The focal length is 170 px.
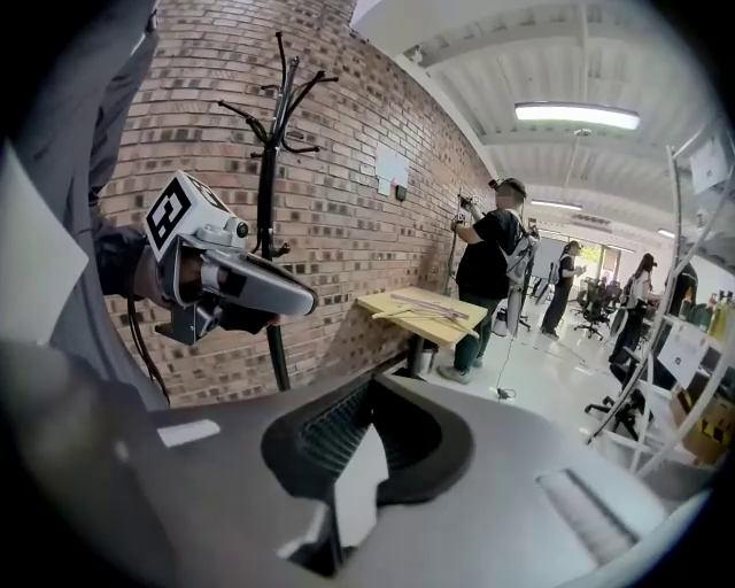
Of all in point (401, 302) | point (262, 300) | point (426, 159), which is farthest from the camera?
point (426, 159)

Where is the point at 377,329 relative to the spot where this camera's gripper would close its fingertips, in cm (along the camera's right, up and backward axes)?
(5.6, -23.0, -113.9)

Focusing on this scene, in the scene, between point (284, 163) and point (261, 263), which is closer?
point (261, 263)

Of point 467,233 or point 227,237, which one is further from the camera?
point 467,233

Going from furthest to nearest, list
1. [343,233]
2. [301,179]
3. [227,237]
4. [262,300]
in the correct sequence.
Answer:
1. [343,233]
2. [301,179]
3. [227,237]
4. [262,300]

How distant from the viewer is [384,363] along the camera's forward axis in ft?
4.70

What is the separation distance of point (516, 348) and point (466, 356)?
122.8 cm

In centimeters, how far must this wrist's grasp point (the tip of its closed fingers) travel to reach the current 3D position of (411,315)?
75.4

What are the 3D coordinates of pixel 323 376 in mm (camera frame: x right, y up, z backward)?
(-299, -545, -1017)

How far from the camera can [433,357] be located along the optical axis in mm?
1374

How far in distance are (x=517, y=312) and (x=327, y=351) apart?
136.9 cm

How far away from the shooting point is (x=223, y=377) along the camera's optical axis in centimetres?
61.5

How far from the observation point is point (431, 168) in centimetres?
118.1

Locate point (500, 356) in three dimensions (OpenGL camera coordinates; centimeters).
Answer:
(147.0, -75.4, -163.6)

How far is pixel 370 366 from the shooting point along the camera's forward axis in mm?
1315

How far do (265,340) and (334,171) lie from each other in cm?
86.7

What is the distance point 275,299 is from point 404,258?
1175 mm

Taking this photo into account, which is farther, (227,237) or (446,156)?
(446,156)

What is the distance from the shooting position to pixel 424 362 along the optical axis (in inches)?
53.95

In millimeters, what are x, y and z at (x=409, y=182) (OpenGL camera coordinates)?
(266, 741, -1065)

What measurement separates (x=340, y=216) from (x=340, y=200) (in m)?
0.08

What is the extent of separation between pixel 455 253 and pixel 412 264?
0.79 m

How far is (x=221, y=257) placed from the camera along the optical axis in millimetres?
120

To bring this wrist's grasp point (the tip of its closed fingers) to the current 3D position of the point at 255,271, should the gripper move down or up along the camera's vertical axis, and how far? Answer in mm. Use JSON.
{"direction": "up", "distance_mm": 68}

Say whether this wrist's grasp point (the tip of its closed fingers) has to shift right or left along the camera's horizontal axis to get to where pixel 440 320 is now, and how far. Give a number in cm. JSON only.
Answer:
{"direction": "right", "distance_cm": 33.7}

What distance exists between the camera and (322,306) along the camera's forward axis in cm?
89.4

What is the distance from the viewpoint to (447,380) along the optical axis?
1328mm
